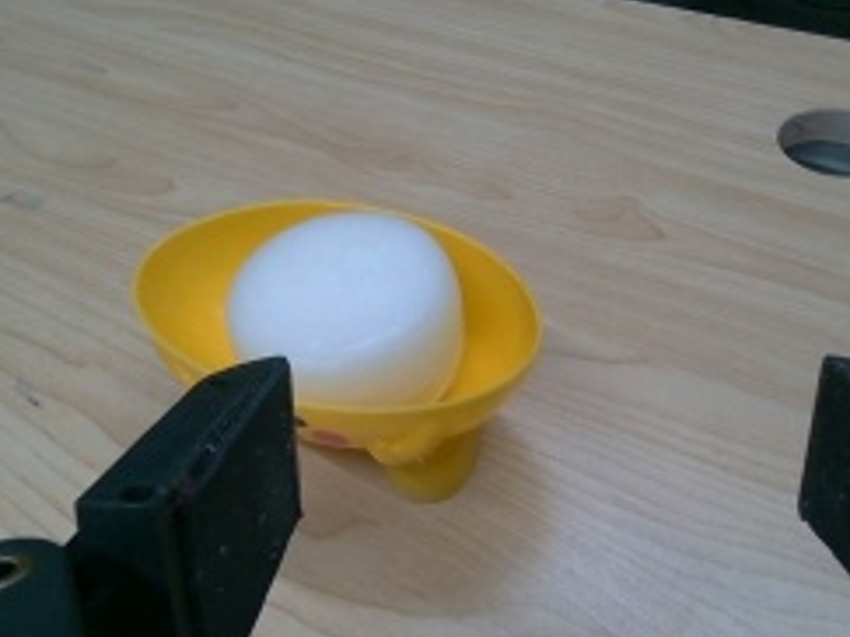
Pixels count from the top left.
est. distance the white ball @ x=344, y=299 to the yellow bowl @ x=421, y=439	4.3 cm
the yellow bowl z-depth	19.9 cm
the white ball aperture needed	6.3 cm
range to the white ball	20.3 cm
